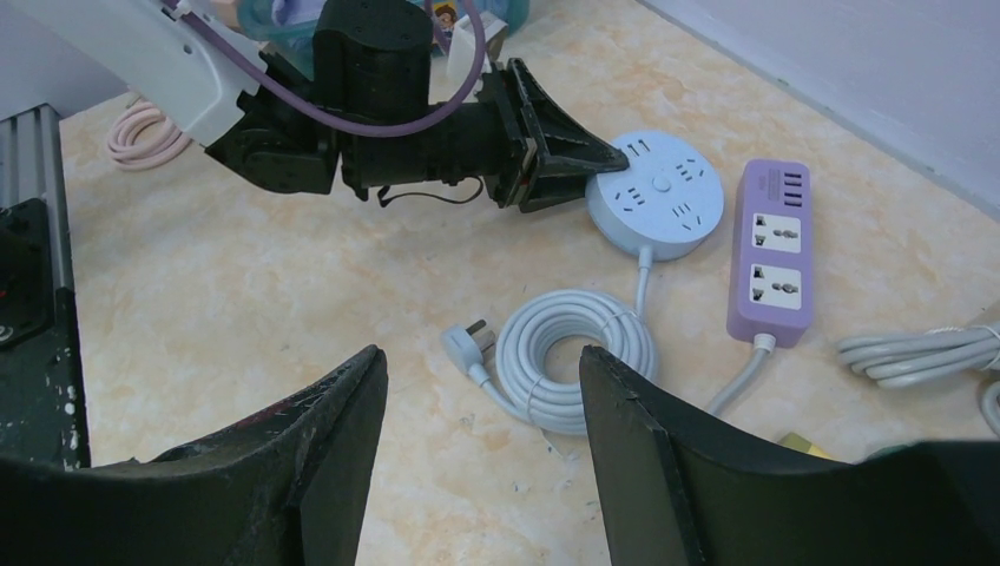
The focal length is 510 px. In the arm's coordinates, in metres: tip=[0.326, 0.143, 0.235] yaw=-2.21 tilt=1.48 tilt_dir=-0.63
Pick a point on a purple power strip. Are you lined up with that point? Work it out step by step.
Purple power strip: at (772, 235)
Going straight down, the gripper lands at: (528, 513)
Error right in the picture: about 0.195 m
Error up in the picture: about 0.182 m
Picture right, in the arm's axes = (cos(yaw), sin(yaw)) = (cos(-2.21), sin(-2.21)) = (-0.597, -0.803)
Picture up, in the arm's axes = (-sin(yaw), cos(yaw)) = (0.803, -0.597)
Move = error right * picture right + error up * picture up = 0.195 * (-0.597, -0.803) + 0.182 * (0.803, -0.597) = (0.030, -0.265) m
Goal = tip + move = (0.326, 0.143) + (0.030, -0.265) = (0.356, -0.122) m
Length of the move = sqrt(0.030^2 + (-0.265)^2) = 0.267 m
Lined up (within 0.02 m)? 0.267 >= 0.02, so no
